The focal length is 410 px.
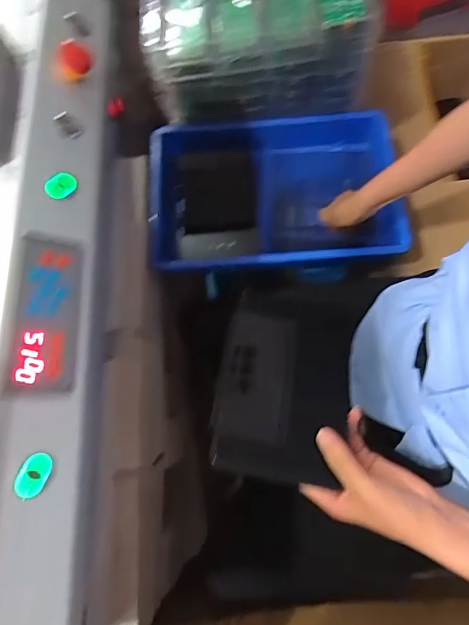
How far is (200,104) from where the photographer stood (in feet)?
2.26

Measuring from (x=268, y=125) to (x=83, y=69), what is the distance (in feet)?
1.48

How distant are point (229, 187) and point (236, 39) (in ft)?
0.82

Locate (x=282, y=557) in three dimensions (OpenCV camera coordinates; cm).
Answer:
(6.9, 34.0, 60.6)

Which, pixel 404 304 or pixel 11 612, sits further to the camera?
pixel 404 304

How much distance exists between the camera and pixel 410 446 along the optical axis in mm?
489

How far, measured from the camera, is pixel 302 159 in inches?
30.25

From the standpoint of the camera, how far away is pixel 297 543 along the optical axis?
2.033 ft

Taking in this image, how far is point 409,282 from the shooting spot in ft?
1.78

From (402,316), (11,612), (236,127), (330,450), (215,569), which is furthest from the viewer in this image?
(236,127)

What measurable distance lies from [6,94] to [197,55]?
0.38 m

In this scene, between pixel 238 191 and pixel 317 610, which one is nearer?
pixel 317 610

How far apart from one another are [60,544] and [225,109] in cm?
66.5

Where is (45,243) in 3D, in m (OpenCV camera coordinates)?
(-0.142, -0.054, 0.313)

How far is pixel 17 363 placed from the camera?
285 millimetres

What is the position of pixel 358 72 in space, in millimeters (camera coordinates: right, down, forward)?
(206, -397, 644)

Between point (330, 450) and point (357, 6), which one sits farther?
point (357, 6)

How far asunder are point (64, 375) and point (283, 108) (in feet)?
2.02

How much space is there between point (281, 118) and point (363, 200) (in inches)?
10.73

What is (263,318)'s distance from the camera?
453 millimetres

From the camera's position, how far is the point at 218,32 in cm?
60.5

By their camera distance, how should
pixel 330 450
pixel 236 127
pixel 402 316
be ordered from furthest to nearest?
pixel 236 127, pixel 402 316, pixel 330 450

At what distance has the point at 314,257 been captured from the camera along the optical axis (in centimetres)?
67.3
